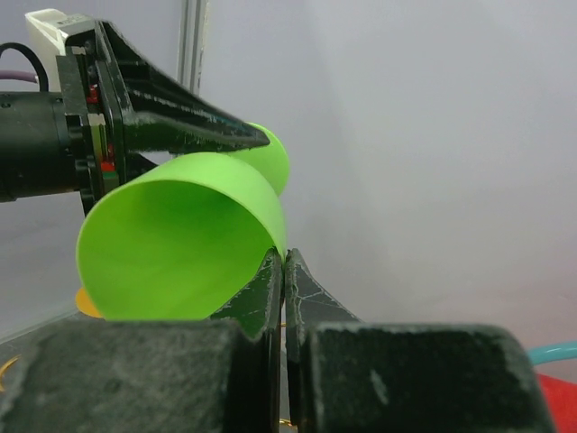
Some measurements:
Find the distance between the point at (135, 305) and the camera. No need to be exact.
approximately 154 millimeters
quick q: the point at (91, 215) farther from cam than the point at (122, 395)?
yep
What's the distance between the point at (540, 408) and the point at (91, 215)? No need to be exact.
approximately 137 millimeters
